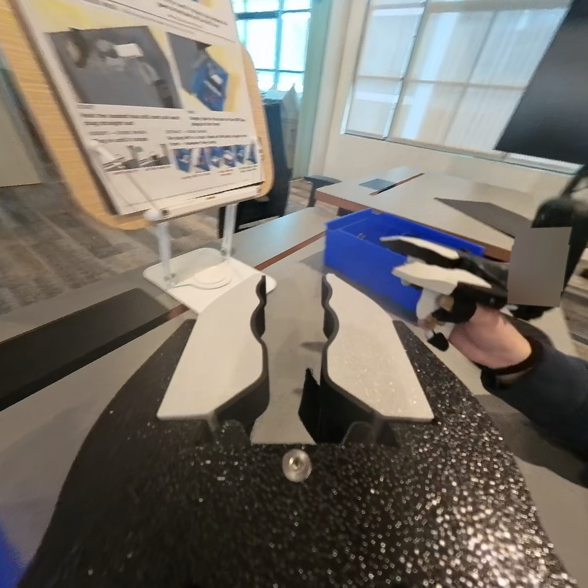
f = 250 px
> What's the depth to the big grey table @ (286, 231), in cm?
About 73.4 cm
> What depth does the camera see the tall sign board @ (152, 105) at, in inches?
About 12.0 in
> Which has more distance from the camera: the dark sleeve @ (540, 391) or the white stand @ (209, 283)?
The white stand
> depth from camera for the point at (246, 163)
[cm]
About 44.3 cm
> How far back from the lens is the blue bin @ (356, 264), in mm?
About 535 mm
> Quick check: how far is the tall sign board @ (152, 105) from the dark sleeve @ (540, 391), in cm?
About 55.7 cm
